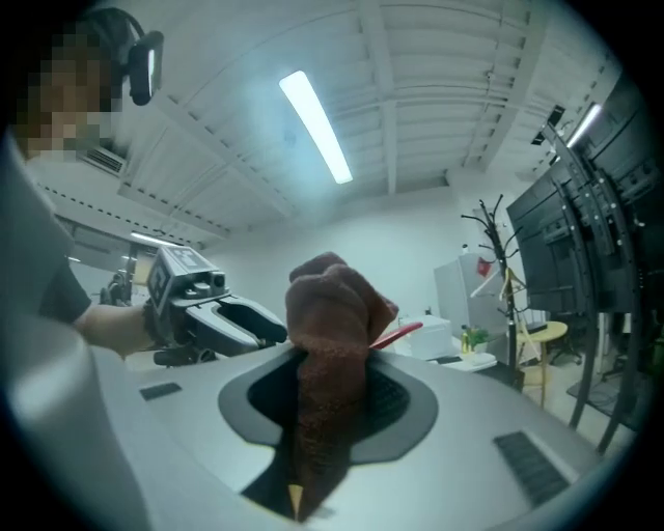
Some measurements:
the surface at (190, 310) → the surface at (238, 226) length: 3.49 metres
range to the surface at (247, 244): 2.93 metres
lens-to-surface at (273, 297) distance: 2.46 metres
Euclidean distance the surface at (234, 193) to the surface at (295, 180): 0.97 metres
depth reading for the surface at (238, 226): 3.00 metres
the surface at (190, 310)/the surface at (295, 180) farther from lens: The surface at (295, 180)
